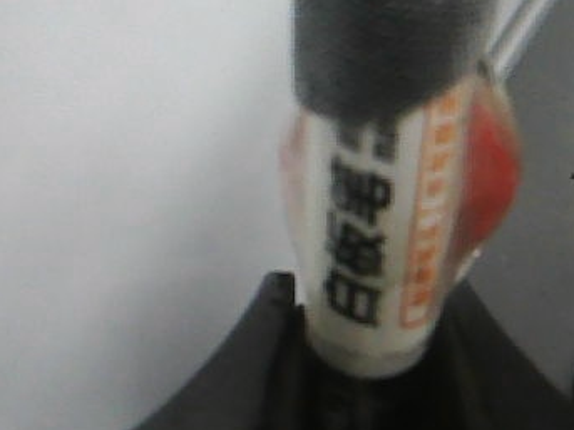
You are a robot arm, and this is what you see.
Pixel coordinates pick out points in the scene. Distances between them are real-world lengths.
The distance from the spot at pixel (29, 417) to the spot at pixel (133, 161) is 3 in.
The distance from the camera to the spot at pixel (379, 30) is 3 in.
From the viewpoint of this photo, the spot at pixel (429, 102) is 3 in away.
